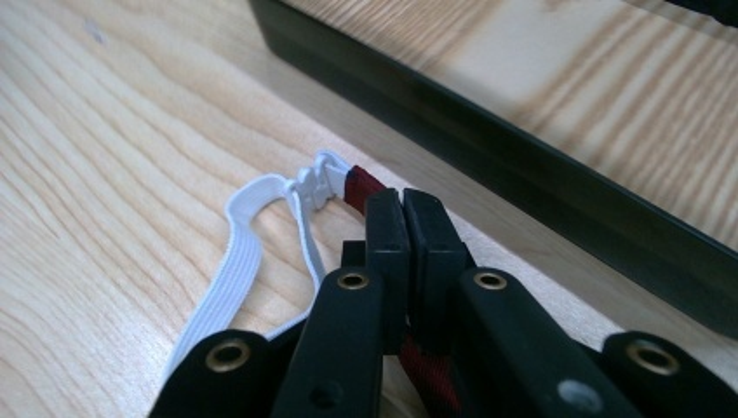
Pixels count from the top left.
> How far does the red cloth at (362,188) sit from the white elastic strap at (248,253)?
0.042 m
> Depth of the red cloth at (362,188) from the viewer?
0.099 m
> How far are pixel (630,100) and pixel (436,105) from each other?
0.065 m
> am i right that pixel (148,112) is further from camera than pixel (630,100)
(yes/no)
yes
> If I drew a straight line from pixel (411,166) to pixel (65,277), how long would it be?
0.114 m
> Could you tell me how far apart pixel (390,60) and pixel (148,112) really are?
0.097 m
> camera to pixel (65,277) distance pls
0.117 m
